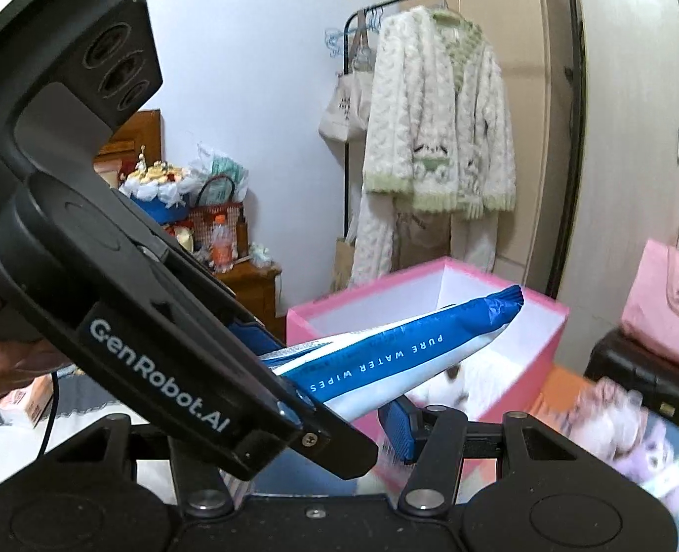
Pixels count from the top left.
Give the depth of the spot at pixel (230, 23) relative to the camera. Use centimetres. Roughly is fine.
111 centimetres
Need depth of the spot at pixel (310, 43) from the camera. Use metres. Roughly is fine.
1.30 metres
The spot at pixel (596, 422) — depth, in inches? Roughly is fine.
11 inches
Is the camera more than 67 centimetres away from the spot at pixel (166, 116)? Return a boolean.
true
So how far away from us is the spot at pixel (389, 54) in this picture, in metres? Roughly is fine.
0.88 metres
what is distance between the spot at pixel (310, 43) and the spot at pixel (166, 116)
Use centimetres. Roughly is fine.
65 centimetres
